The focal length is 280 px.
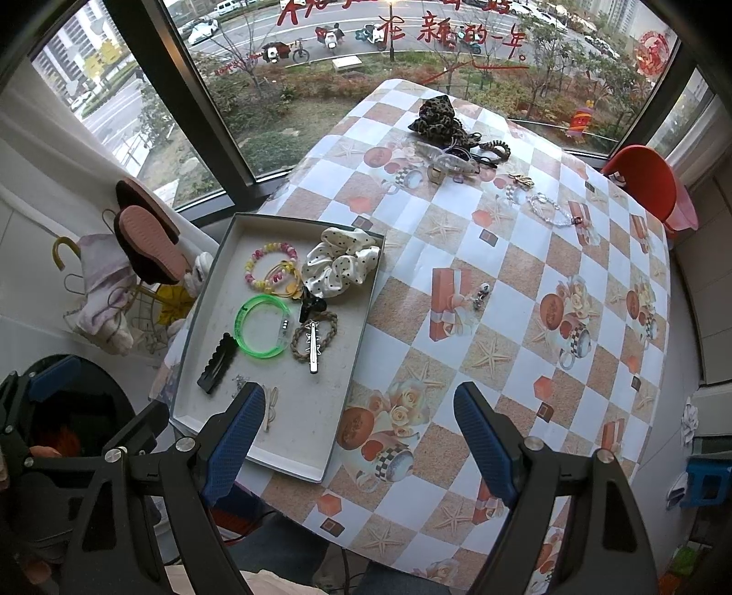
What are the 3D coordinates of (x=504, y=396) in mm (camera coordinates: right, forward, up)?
(178, 300, -102)

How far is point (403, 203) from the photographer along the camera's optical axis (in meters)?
0.378

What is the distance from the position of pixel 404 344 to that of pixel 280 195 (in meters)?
0.284

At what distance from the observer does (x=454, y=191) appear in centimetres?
38.0

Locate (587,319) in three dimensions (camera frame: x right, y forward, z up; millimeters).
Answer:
(335, 313, -10)

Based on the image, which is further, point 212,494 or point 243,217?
point 243,217

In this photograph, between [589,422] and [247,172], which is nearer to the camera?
[589,422]

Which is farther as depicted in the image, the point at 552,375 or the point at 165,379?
the point at 165,379

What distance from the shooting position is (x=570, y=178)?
382 millimetres

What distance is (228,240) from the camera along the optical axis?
0.347 metres

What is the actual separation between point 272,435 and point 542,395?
342 mm

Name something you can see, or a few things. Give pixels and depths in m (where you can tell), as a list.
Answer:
- small silver chain [239,382]
- tray [320,440]: 0.300 m
- small charm [481,293]: 0.333 m
- wooden rabbit clip [270,408]

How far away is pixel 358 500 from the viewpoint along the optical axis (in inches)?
11.02

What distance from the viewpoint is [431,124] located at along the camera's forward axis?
38.6 centimetres

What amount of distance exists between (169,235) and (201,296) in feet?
1.411

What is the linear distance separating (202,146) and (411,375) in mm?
766

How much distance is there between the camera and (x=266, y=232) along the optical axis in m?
0.366

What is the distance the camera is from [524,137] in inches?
16.30
